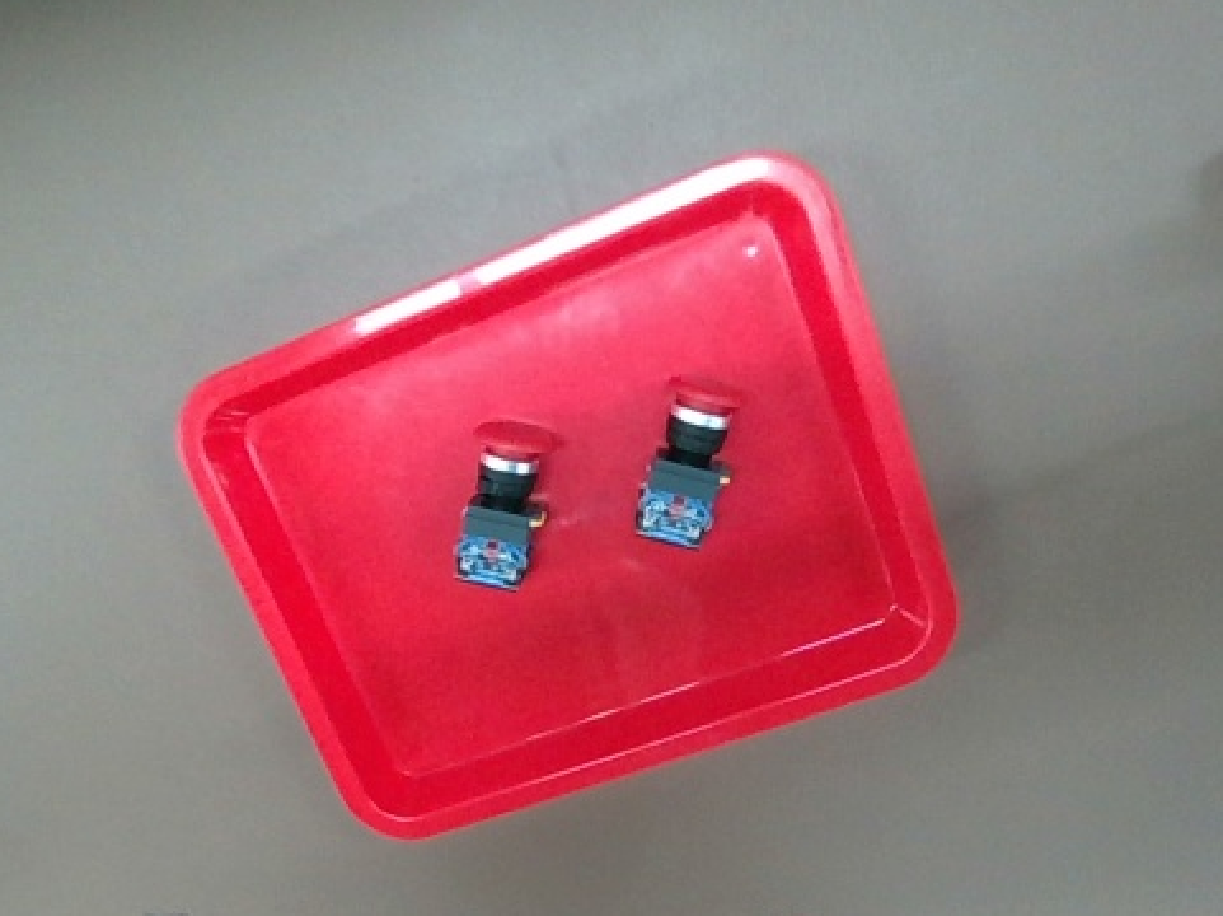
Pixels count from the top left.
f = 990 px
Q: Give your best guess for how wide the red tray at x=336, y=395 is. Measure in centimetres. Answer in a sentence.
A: The real width of the red tray at x=336, y=395 is roughly 32.8 cm.
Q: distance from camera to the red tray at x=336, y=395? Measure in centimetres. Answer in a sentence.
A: The red tray at x=336, y=395 lies at roughly 49.8 cm from the camera.
